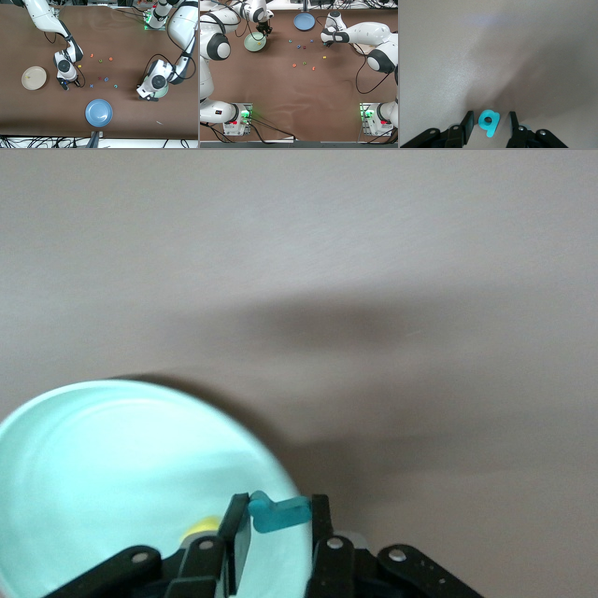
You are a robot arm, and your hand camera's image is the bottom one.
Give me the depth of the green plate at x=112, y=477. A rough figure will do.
9in.
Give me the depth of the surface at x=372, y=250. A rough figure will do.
7in.
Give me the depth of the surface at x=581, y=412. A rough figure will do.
8in.
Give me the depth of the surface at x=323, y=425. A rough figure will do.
8in.
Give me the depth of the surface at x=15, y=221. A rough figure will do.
8in.
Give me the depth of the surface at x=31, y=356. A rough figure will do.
8in.
